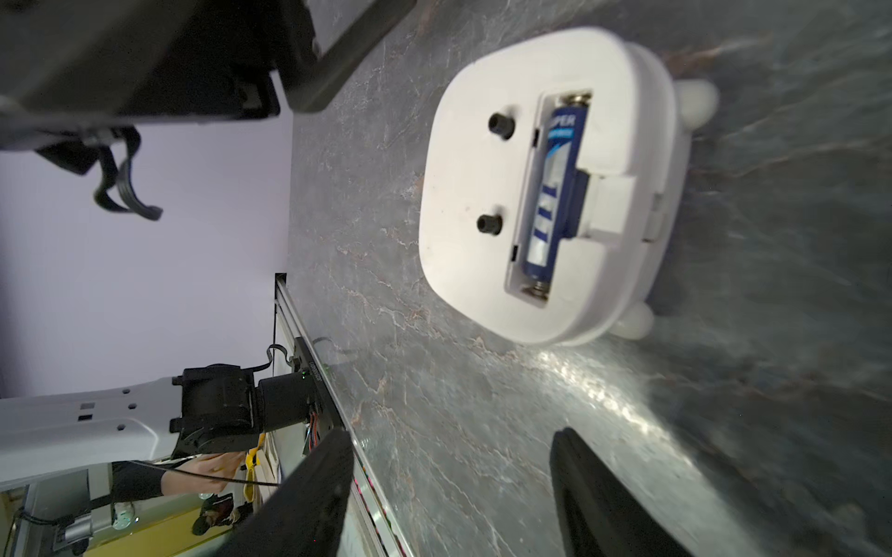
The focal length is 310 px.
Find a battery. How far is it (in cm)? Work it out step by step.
Pixel: (562, 188)
Edge pixels: (539, 191), (583, 199)
Size in pixels = √((583 − 539)² + (199 − 191)²) = 45 px
Real size ≈ 1.3 cm
Depth = focal length × real size / size in pixels = 310 × 1.3 / 45 = 9.0 cm
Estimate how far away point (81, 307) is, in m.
0.511
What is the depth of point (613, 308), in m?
0.090
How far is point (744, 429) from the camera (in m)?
0.086
